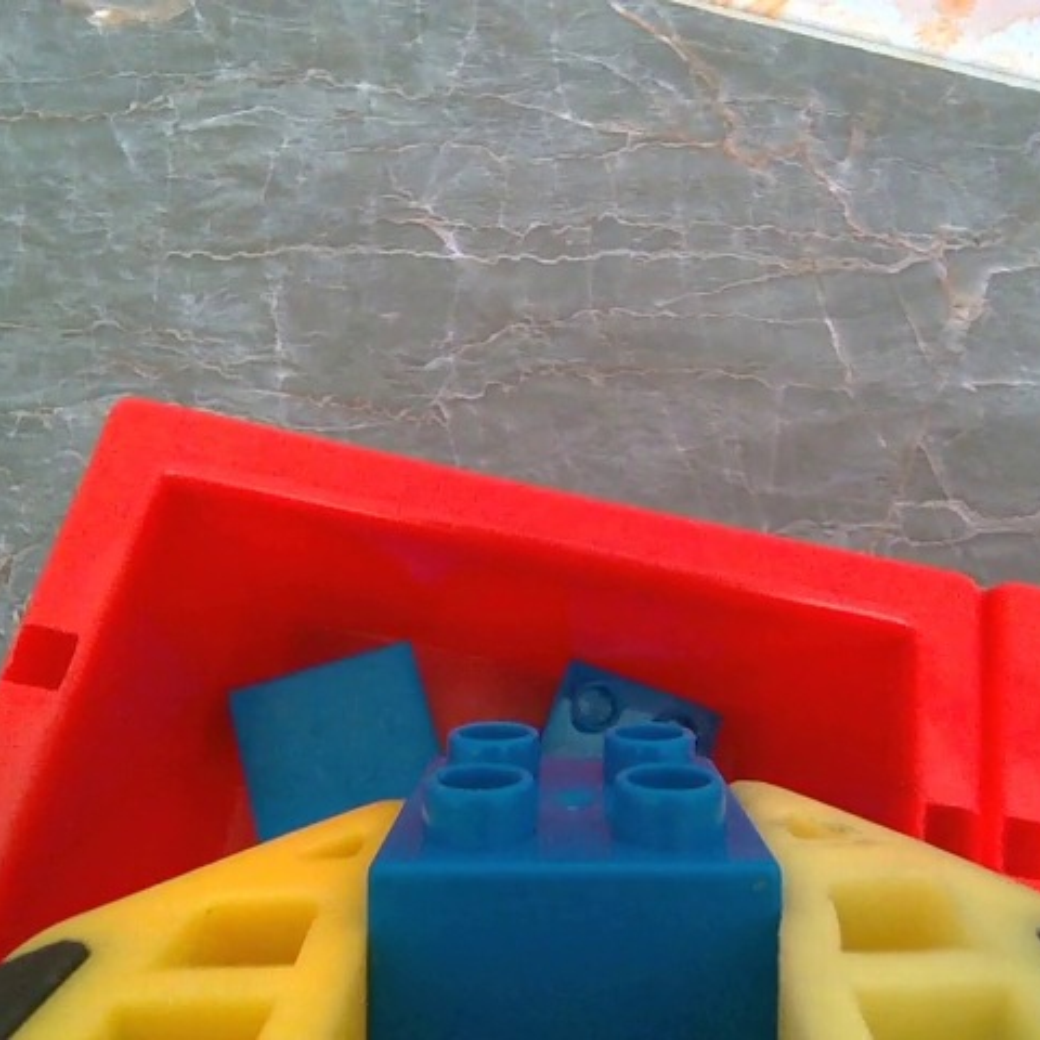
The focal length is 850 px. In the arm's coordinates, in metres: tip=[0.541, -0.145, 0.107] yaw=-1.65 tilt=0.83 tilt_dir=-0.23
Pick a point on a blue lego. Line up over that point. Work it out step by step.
Blue lego: at (553, 900)
Spot straight below the gripper: (585, 837)
Offset right in the picture ≈ -0.007 m
Offset up in the picture ≈ -0.006 m
Picture right, in the arm's axes = (cos(yaw), sin(yaw)) = (cos(-1.65), sin(-1.65)) = (-0.079, -0.997)
Picture up, in the arm's axes = (-sin(yaw), cos(yaw)) = (0.997, -0.079)
Move = offset right × picture right + offset up × picture up = -0.007 × (-0.079, -0.997) + (-0.006) × (0.997, -0.079) = (-0.005, 0.007) m
Goal = tip + move = (0.541, -0.145) + (-0.005, 0.007) = (0.536, -0.138) m
Distance to move = √((-0.005)² + 0.007²) = 0.009 m
Already lined up (within 0.02 m)? 0.009 < 0.02, so yes
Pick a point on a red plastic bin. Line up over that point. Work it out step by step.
Red plastic bin: at (230, 553)
Spot straight below the gripper: (585, 837)
Offset right in the picture ≈ -0.047 m
Offset up in the picture ≈ 0.037 m
Picture right, in the arm's axes = (cos(yaw), sin(yaw)) = (cos(-1.65), sin(-1.65)) = (-0.079, -0.997)
Picture up, in the arm's axes = (-sin(yaw), cos(yaw)) = (0.997, -0.079)
Move = offset right × picture right + offset up × picture up = -0.047 × (-0.079, -0.997) + 0.037 × (0.997, -0.079) = (0.041, 0.044) m
Goal = tip + move = (0.541, -0.145) + (0.041, 0.044) = (0.582, -0.101) m
Distance to move = √(0.041² + 0.044²) = 0.060 m
Already lined up (within 0.02 m)? 0.060 ≥ 0.02, so no
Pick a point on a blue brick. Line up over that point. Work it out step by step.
Blue brick: at (596, 703)
Spot straight below the gripper: (585, 837)
Offset right in the picture ≈ 0.011 m
Offset up in the picture ≈ 0.023 m
Picture right, in the arm's axes = (cos(yaw), sin(yaw)) = (cos(-1.65), sin(-1.65)) = (-0.079, -0.997)
Picture up, in the arm's axes = (-sin(yaw), cos(yaw)) = (0.997, -0.079)
Move = offset right × picture right + offset up × picture up = 0.011 × (-0.079, -0.997) + 0.023 × (0.997, -0.079) = (0.022, -0.013) m
Goal = tip + move = (0.541, -0.145) + (0.022, -0.013) = (0.563, -0.158) m
Distance to move = √(0.022² + (-0.013)²) = 0.026 m
Already lined up (within 0.02 m)? 0.026 ≥ 0.02, so no
